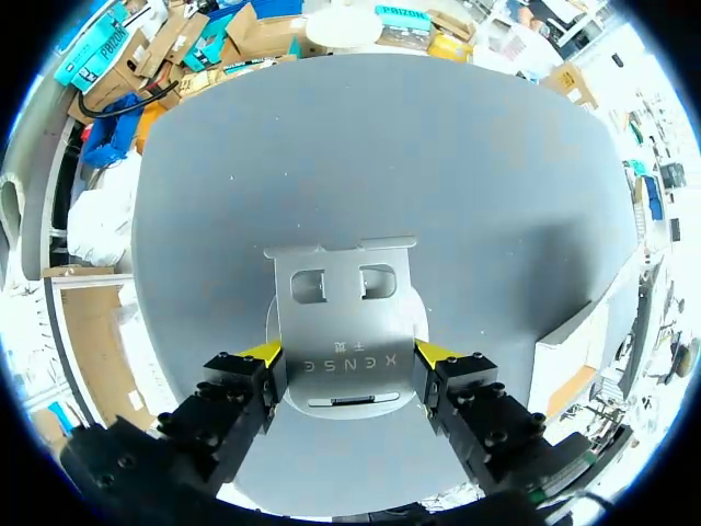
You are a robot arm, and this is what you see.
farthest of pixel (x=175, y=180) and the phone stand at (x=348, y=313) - pixel (x=175, y=180)
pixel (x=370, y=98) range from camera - 22 cm
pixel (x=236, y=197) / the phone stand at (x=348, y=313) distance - 18 cm
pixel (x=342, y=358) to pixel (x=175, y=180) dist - 26 cm
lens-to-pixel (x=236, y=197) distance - 20 cm
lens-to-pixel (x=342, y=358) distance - 10 cm
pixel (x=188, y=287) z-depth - 20 cm
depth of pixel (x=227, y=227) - 20 cm
